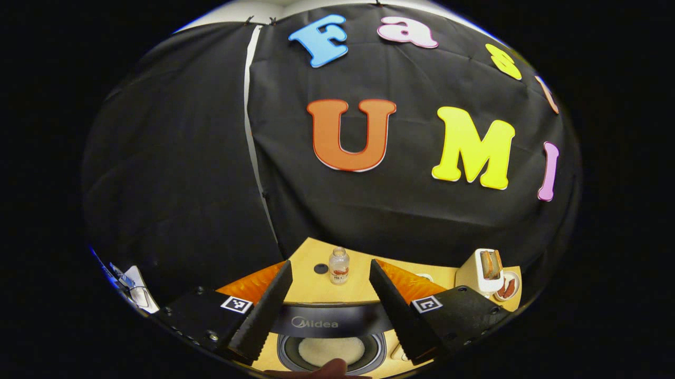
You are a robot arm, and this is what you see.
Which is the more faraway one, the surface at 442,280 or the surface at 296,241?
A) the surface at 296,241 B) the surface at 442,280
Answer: A
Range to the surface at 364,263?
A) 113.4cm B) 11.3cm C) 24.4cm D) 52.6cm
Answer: D
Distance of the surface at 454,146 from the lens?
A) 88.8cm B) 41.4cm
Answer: B
